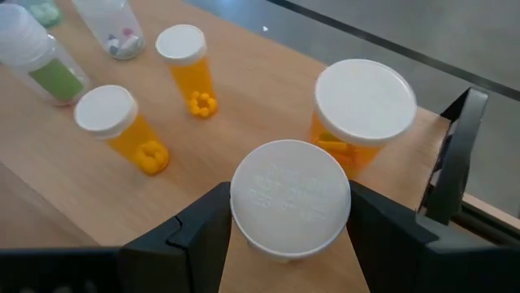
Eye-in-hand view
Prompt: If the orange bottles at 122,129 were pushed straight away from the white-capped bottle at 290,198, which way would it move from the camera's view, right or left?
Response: Left.

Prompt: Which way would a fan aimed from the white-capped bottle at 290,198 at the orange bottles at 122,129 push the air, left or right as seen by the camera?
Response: Left.

